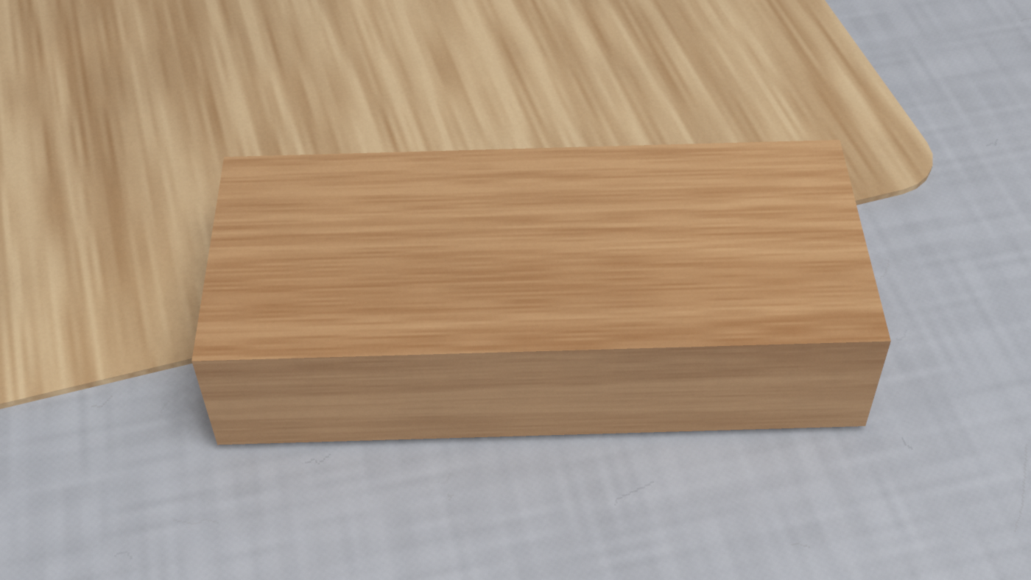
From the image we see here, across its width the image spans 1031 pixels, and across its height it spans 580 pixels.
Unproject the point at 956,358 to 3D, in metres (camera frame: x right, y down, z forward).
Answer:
(0.082, 0.013, 0.264)

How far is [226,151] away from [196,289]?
39 mm

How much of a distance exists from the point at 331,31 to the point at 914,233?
13.9 centimetres

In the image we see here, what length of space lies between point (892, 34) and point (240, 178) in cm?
15.7

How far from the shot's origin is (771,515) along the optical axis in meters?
0.24

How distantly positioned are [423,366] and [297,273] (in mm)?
29

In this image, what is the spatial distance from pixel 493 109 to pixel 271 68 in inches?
2.06

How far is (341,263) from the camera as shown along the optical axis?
0.811ft

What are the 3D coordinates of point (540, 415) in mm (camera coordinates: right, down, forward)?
(4, 22, 248)

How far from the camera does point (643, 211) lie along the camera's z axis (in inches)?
10.01

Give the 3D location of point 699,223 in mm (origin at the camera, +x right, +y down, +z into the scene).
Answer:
(33, -12, 252)

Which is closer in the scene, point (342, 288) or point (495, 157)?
point (342, 288)

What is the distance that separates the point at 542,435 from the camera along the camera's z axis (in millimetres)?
252

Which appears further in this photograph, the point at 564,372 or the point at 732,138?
the point at 732,138

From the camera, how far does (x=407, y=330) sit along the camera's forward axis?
0.778 feet

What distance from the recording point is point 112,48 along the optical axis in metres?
0.32

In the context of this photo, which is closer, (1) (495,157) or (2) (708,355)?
(2) (708,355)

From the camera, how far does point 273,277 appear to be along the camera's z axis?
0.805ft

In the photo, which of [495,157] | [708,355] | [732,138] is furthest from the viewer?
[732,138]

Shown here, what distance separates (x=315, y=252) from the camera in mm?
249

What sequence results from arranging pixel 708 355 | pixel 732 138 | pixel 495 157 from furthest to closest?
pixel 732 138 → pixel 495 157 → pixel 708 355

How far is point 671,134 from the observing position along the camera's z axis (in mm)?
303

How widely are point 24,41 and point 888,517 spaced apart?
8.62 inches
